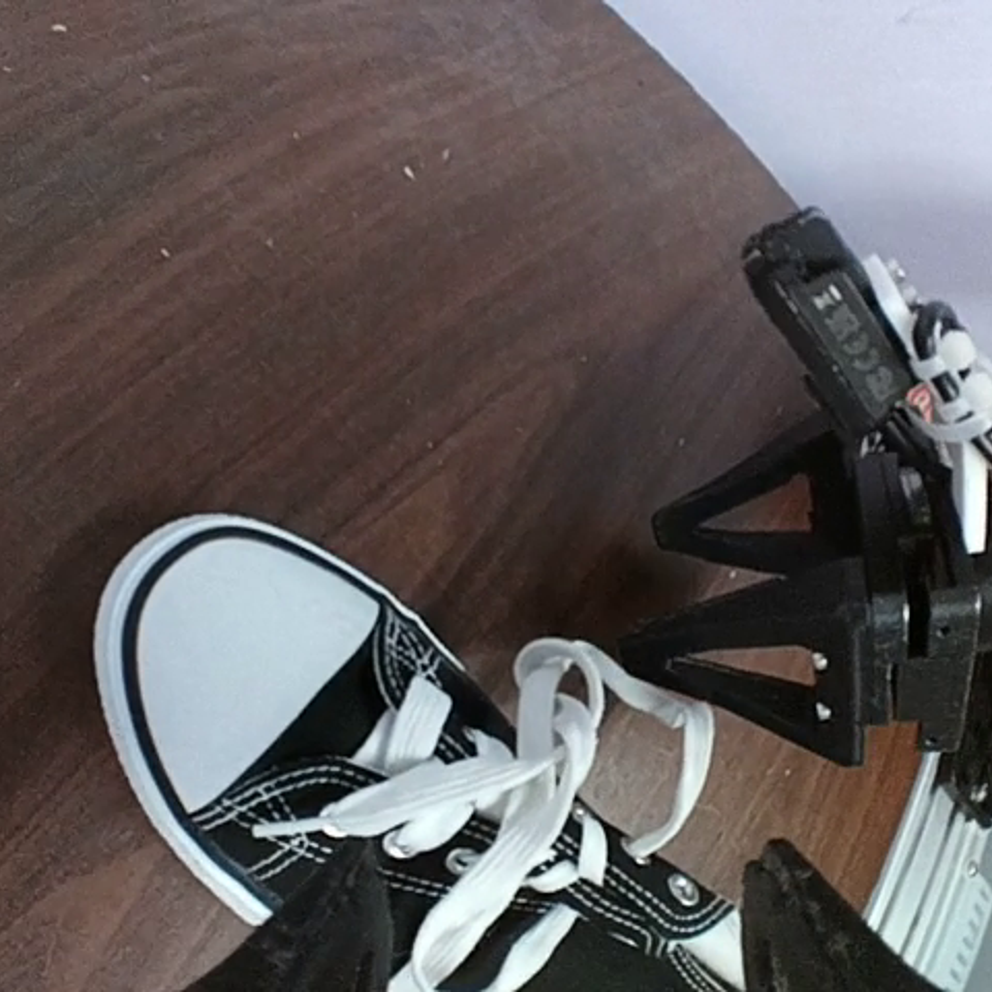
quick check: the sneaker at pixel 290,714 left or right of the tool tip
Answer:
Left for the sneaker at pixel 290,714.
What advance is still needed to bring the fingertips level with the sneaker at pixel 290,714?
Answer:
2.0in in the pointing direction.
